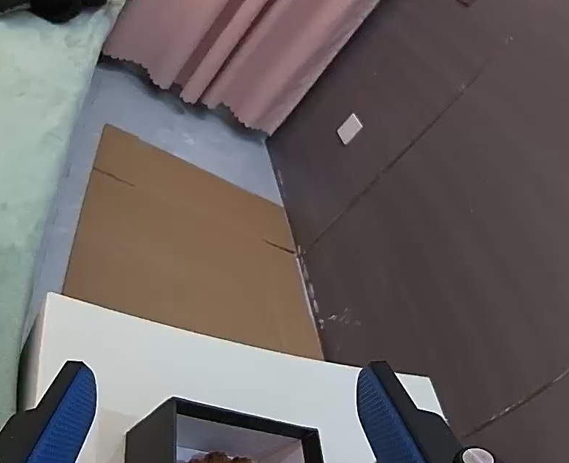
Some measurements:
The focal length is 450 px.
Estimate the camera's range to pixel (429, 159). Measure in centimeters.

About 112.3 cm from the camera.

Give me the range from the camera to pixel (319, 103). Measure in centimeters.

The camera is 165.6 cm from pixel (319, 103).

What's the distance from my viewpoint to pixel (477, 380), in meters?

0.796 m.

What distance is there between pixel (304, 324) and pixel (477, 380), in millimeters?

approx 521 mm

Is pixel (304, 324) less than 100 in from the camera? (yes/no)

yes

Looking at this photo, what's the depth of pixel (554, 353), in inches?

It's roughly 27.2 in from the lens.

